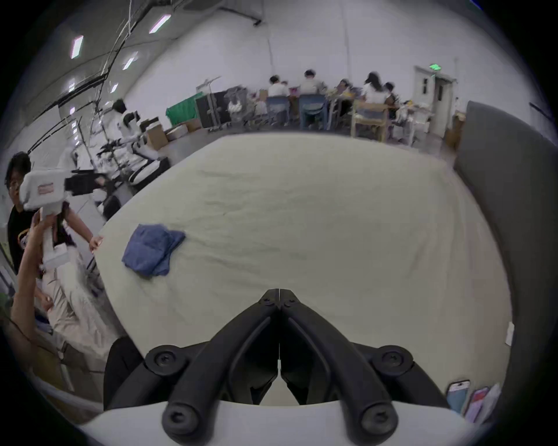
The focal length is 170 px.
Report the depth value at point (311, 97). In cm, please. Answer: 220.1 centimetres.
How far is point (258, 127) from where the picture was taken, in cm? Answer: 376.1 centimetres.
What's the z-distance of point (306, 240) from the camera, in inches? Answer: 16.5 inches.
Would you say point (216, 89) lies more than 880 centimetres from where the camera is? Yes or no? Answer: No.
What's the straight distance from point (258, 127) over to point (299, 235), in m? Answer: 4.198 metres.
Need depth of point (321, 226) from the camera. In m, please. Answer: 0.447 metres.
